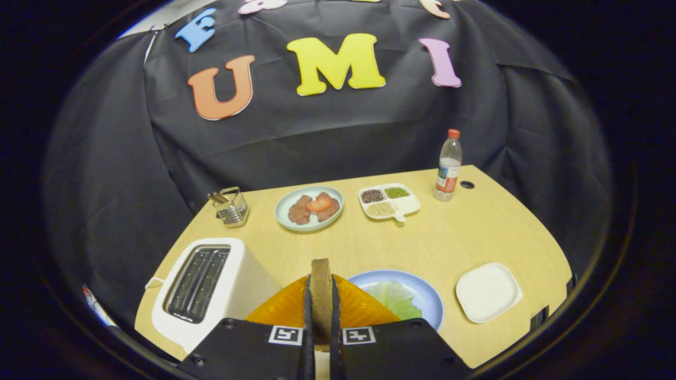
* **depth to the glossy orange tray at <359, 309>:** 8.3 centimeters
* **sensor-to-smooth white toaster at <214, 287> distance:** 15.5 centimeters
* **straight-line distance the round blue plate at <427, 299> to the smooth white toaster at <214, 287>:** 32.3 centimeters
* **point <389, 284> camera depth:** 29.6 centimeters
